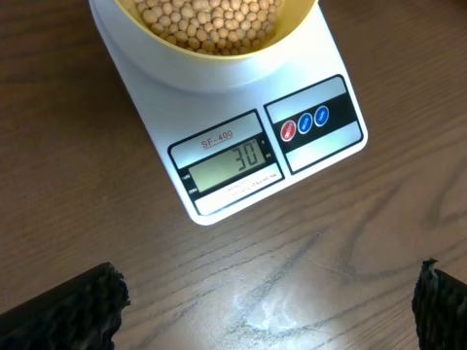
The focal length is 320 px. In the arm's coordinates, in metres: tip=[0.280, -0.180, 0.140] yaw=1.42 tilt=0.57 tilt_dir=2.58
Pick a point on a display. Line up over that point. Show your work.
Display: pixel (242, 158)
Where the gripper would land: (221, 231)
Error right in the image ≈ 0.012 m
Error up in the image ≈ 0.053 m
Image right, in the arm's axes = (cos(yaw), sin(yaw)) = (cos(1.42), sin(1.42)) = (0.150, 0.989)
Image up, in the arm's axes = (-sin(yaw), cos(yaw)) = (-0.989, 0.150)
Move = error right · image right + error up · image up = 0.012 · (0.150, 0.989) + 0.053 · (-0.989, 0.150) = (-0.051, 0.020) m
New position = tip + move = (0.280, -0.180) + (-0.051, 0.020) = (0.229, -0.160) m
Distance to move = √((-0.051)² + 0.020²) = 0.055 m
Lined up before moving (within 0.02 m)? 0.055 ≥ 0.02, so no
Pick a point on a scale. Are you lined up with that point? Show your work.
Scale: pixel (253, 121)
Where the gripper would land: (221, 231)
Error right in the image ≈ 0.018 m
Error up in the image ≈ 0.080 m
Image right, in the arm's axes = (cos(yaw), sin(yaw)) = (cos(1.42), sin(1.42)) = (0.150, 0.989)
Image up, in the arm's axes = (-sin(yaw), cos(yaw)) = (-0.989, 0.150)
Move = error right · image right + error up · image up = 0.018 · (0.150, 0.989) + 0.080 · (-0.989, 0.150) = (-0.076, 0.030) m
New position = tip + move = (0.280, -0.180) + (-0.076, 0.030) = (0.204, -0.150) m
Distance to move = √((-0.076)² + 0.030²) = 0.082 m
Lined up (within 0.02 m)? 0.082 ≥ 0.02, so no
